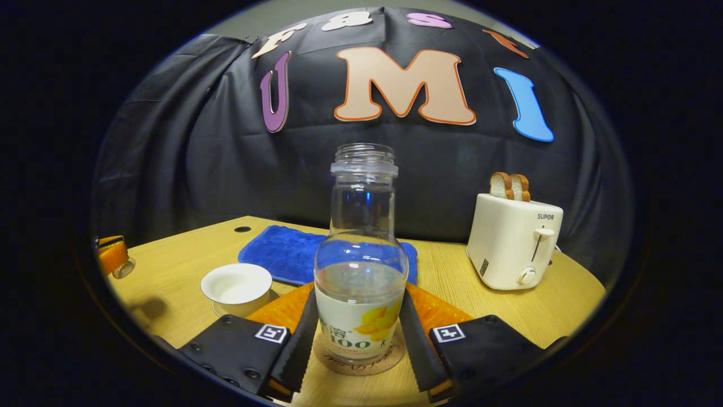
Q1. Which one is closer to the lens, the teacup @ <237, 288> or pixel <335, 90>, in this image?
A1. the teacup @ <237, 288>

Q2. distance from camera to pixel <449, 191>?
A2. around 41.9 centimetres

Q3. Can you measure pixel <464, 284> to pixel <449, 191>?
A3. around 26.2 centimetres

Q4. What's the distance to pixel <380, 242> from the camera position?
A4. around 9.1 centimetres

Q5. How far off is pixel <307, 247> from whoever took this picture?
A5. around 34.5 centimetres

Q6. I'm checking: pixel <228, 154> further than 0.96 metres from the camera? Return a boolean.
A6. false

